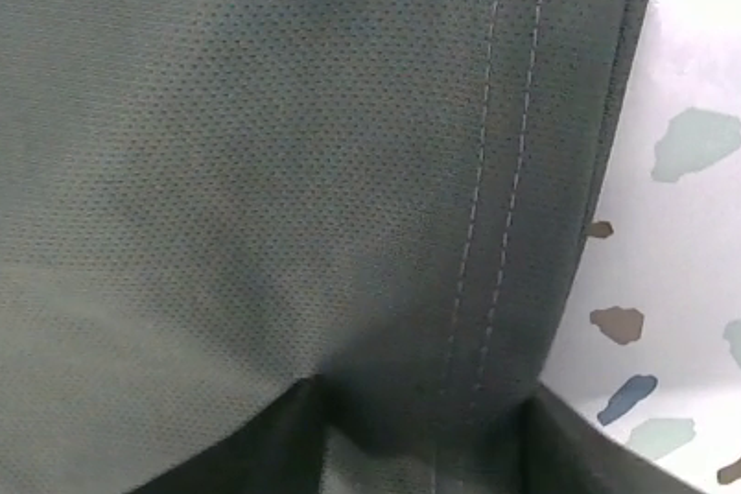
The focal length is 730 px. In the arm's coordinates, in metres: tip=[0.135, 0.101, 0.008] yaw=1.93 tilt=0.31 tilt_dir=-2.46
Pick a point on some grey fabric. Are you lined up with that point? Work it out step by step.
Grey fabric: pixel (196, 133)
Going straight down, the gripper lands at: (419, 397)
Gap right in the picture ≈ -0.036 m
Gap up in the picture ≈ 0.056 m
Picture right, in the arm's axes = (cos(yaw), sin(yaw)) = (cos(1.93), sin(1.93)) = (-0.352, 0.936)
Picture up, in the arm's axes = (-sin(yaw), cos(yaw)) = (-0.936, -0.352)
Move = gap right × picture right + gap up × picture up = -0.036 × (-0.352, 0.936) + 0.056 × (-0.936, -0.352) = (-0.040, -0.053) m
Target = tip + move = (0.135, 0.101) + (-0.040, -0.053) = (0.095, 0.048) m
Length of the move = √((-0.040)² + (-0.053)²) = 0.066 m
Lined up (within 0.02 m)? 0.066 ≥ 0.02, so no
